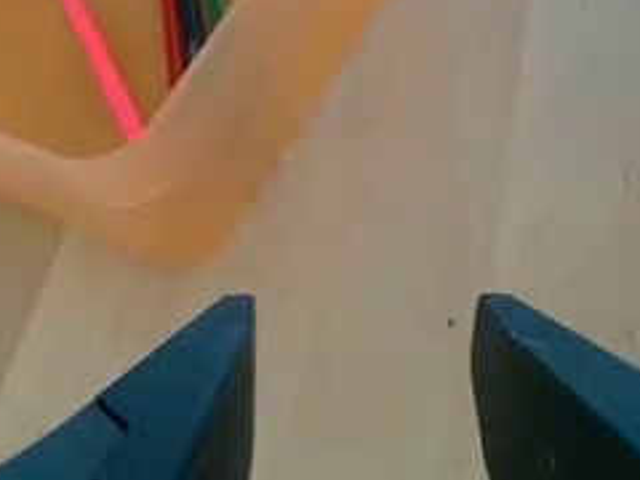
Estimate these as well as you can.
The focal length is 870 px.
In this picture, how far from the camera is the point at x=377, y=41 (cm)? Somewhere near 29.8 centimeters.
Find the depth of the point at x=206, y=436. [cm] 7.6 centimeters.
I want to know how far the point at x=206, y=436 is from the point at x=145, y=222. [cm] About 17.0 centimeters apart.
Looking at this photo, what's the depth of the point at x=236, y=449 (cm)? Roughly 9.2 centimeters from the viewpoint.
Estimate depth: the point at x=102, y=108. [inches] It's roughly 12.4 inches from the lens.
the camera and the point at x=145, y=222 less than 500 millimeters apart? yes
